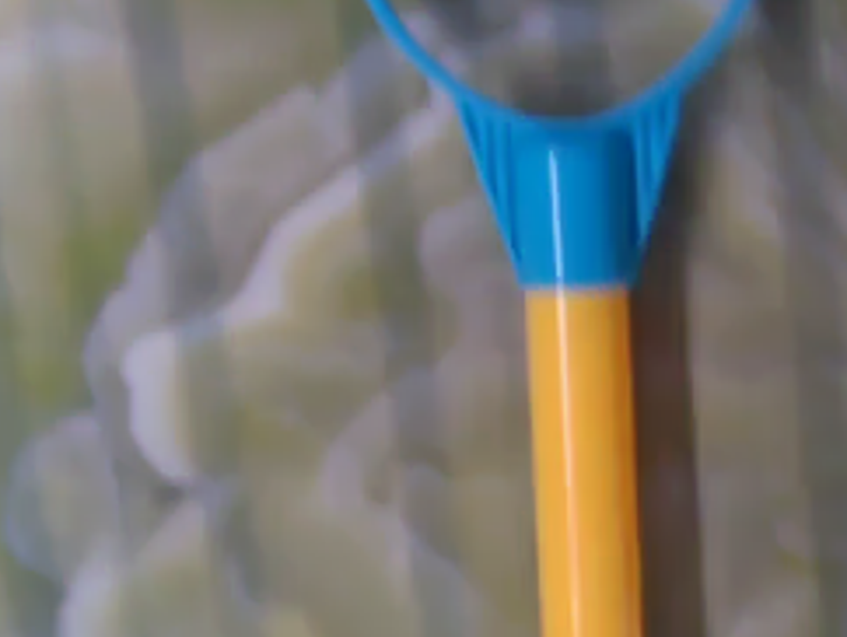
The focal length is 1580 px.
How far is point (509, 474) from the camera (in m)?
0.312
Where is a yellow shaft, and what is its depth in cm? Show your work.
Location: (575, 316)
Edges: (539, 524), (634, 520)
Span in the image = √((634 − 539)² + (524 − 520)²) = 95 px
Real span ≈ 1.8 cm
Depth = focal length × real span ÷ span in the image = 1580 × 1.8 ÷ 95 = 29.9 cm
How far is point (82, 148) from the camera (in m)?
0.304
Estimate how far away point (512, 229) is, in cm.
29.0
